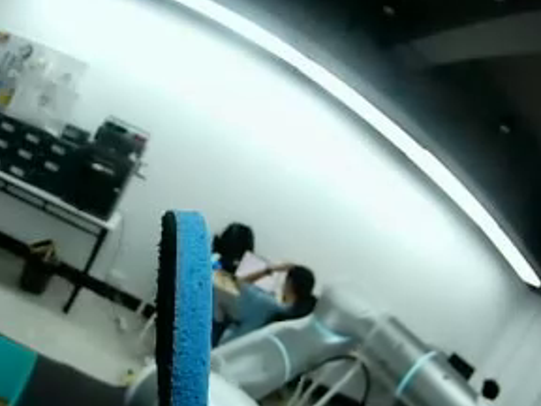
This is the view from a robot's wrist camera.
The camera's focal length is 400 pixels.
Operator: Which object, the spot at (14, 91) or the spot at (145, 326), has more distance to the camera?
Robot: The spot at (145, 326).
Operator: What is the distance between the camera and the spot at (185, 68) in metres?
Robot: 3.04 metres.
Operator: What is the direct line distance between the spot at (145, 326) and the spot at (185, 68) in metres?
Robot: 2.13 metres.
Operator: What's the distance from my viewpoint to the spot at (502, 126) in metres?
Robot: 3.30 metres.
